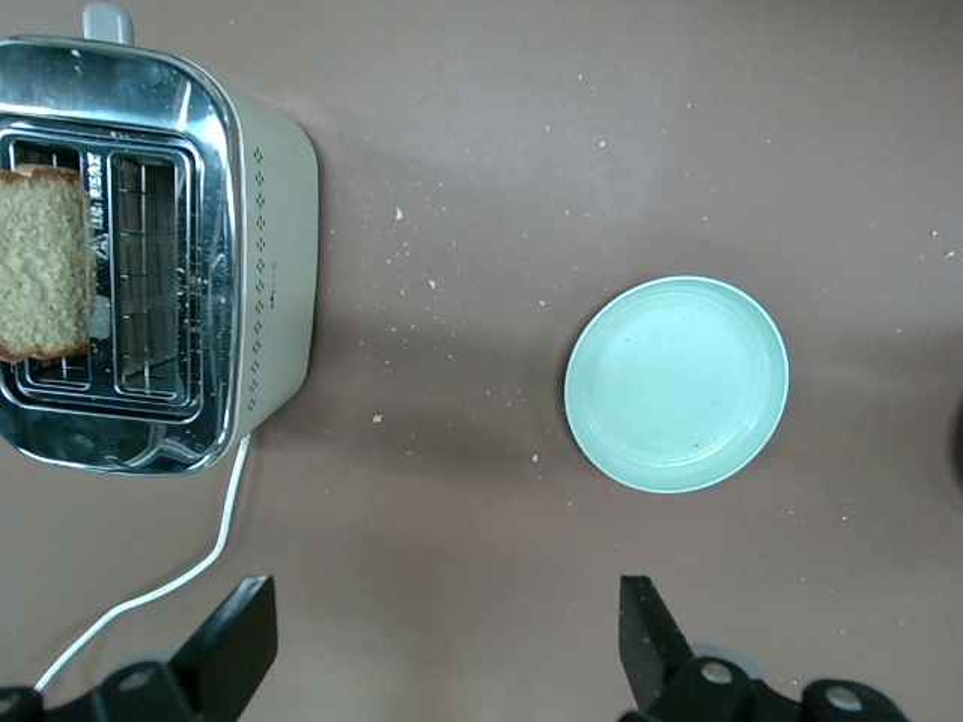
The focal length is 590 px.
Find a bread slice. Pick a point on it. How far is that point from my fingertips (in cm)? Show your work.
Where the fingertips would meet: at (449, 588), depth ≈ 16.4 cm
Bread slice: at (48, 259), depth ≈ 32.1 cm
Forward = object depth - fingertip depth = 32.1 - 16.4 = 15.7 cm
Right of the fingertips ≈ -23.3 cm
Down from the fingertips ≈ -12.2 cm
Total distance = √(forward² + right² + down²) = √(15.7² + (-23.3)² + (-12.2)²) = 30.6 cm
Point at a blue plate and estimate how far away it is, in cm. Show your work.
Position in the image: (677, 376)
Edge pixels: (596, 465), (758, 303)
Apparent span = √((758 - 596)² + (465 - 303)²) = 229 px
Physical span ≈ 19.9 cm
Distance = focal length · physical span / apparent span = 590 · 19.9 / 229 = 51.3 cm
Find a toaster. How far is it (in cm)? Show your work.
Position in the image: (199, 176)
Edge pixels: (159, 53), (159, 474)
Apparent span = 474 - 53 = 421 px
Physical span ≈ 24.0 cm
Distance = focal length · physical span / apparent span = 590 · 24.0 / 421 = 33.6 cm
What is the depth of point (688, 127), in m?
0.483
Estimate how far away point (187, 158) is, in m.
0.315
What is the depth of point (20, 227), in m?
0.304
